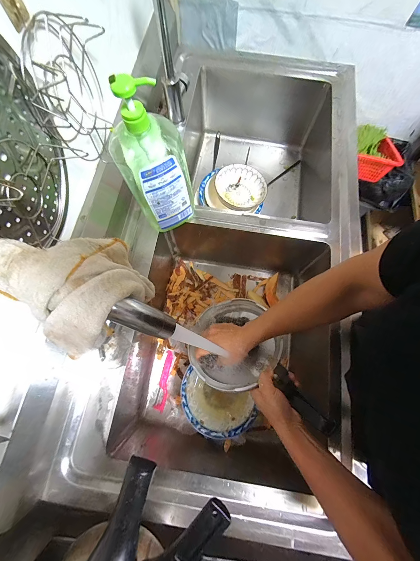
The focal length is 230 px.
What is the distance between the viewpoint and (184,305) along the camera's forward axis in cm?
75.9

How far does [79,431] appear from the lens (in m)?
0.44

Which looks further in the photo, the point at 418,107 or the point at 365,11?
the point at 418,107

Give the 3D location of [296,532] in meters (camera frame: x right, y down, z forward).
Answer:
(0.149, 0.432, 0.401)

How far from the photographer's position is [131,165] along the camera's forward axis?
0.45m

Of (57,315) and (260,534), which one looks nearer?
(57,315)

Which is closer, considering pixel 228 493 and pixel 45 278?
pixel 45 278

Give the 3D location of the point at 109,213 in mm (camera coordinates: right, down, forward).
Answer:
(-240, -159, 556)

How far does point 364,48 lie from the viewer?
2.709 ft

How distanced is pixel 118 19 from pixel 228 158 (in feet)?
1.81

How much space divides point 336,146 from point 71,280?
75.0 cm

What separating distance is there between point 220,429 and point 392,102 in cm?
142.4

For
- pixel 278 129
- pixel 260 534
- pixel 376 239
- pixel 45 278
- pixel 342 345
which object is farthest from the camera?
pixel 376 239

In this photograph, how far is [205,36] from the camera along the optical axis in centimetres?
90.6

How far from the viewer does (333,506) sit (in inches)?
12.15

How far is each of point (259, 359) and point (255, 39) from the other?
1138mm

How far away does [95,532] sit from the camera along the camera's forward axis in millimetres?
349

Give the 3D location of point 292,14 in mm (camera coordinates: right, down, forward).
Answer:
(275, -886, 779)

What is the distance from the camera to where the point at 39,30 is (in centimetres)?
30.1

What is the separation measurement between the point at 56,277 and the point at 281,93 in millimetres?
964

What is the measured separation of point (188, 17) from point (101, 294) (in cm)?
120.9

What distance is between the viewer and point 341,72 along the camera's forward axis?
0.71 metres

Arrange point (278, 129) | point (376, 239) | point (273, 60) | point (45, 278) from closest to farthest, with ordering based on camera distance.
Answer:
point (45, 278), point (273, 60), point (278, 129), point (376, 239)
